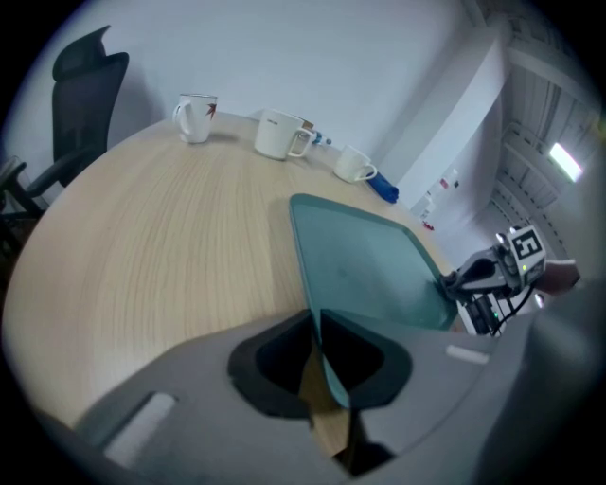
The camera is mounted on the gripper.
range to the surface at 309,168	340 millimeters
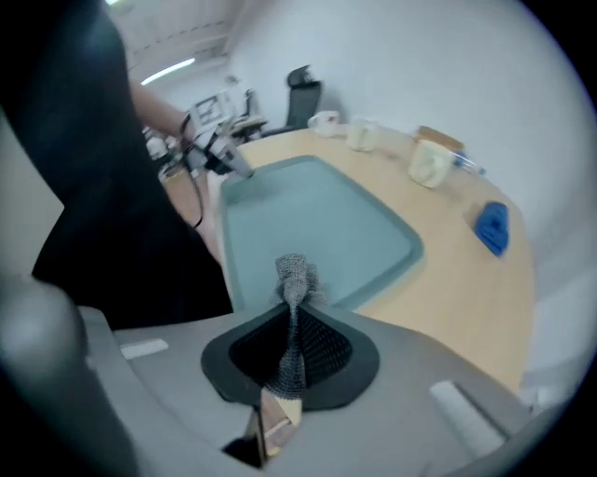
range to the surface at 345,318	73 millimeters
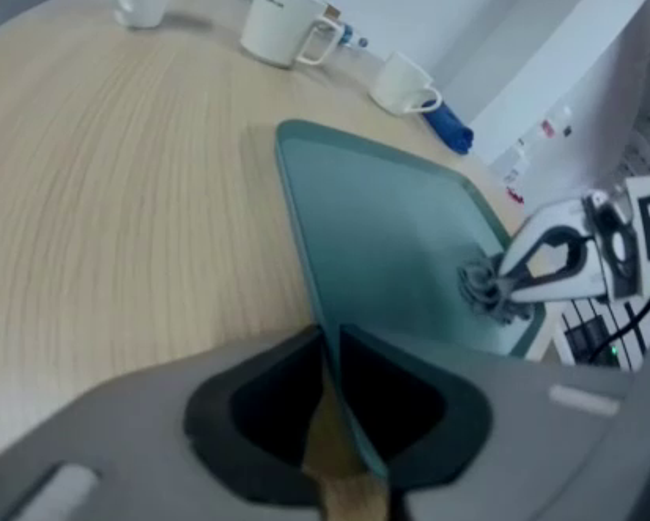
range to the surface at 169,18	178 millimeters
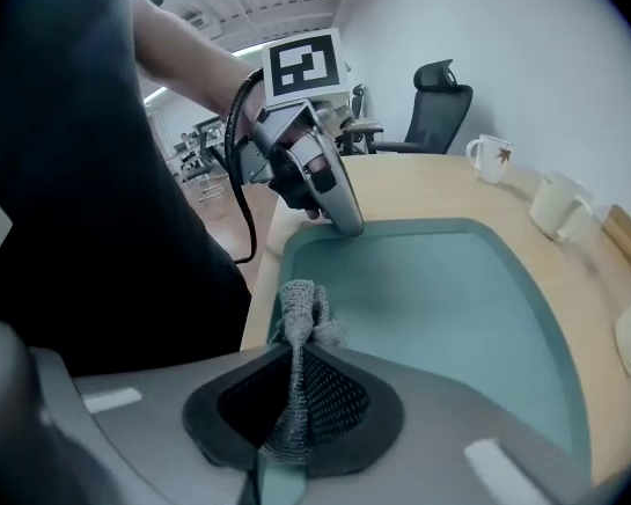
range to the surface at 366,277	154 millimeters
